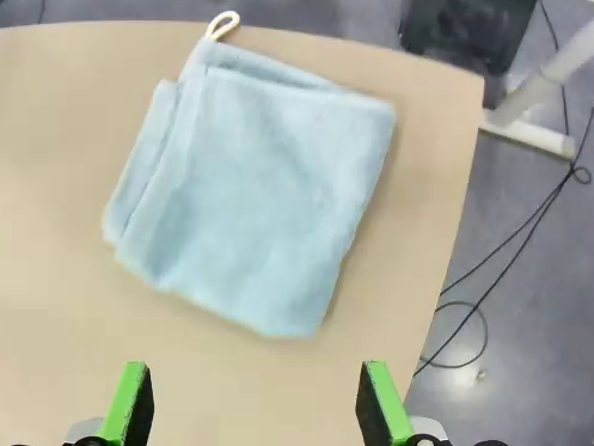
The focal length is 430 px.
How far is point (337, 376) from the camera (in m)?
0.321
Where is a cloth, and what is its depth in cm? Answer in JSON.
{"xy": [237, 205], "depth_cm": 30.5}
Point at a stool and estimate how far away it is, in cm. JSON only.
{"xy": [473, 14], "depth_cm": 77.4}
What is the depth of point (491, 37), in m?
0.845
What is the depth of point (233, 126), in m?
0.306
